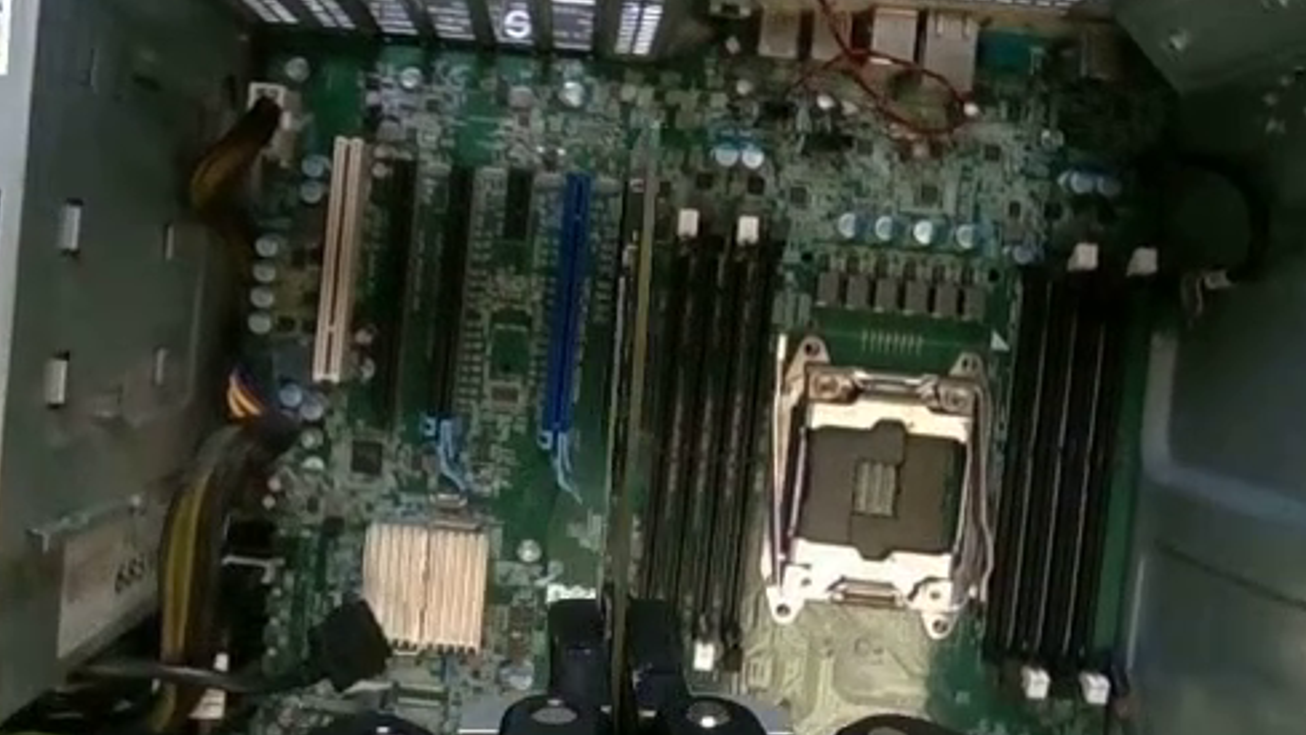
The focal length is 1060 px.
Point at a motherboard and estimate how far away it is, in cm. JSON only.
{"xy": [677, 335], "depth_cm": 37.2}
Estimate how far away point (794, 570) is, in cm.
37.0
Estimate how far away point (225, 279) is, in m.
0.375
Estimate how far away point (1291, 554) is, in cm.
29.1
